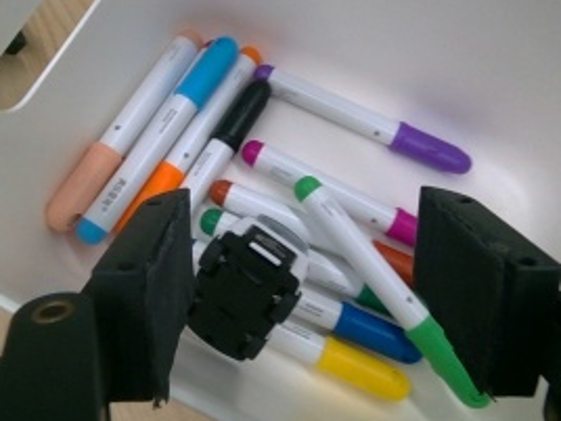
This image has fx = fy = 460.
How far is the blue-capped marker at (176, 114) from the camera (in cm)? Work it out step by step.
Physical size ≈ 13.6 cm
Endpoints: (83, 239), (232, 39)
Size in pixels = √((232 − 83)² + (239 − 39)²) = 249 px
Depth = focal length × physical size ÷ size in pixels = 460 × 13.6 ÷ 249 = 25.1 cm
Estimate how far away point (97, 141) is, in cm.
23.0
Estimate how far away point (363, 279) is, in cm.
23.4
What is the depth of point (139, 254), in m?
0.07
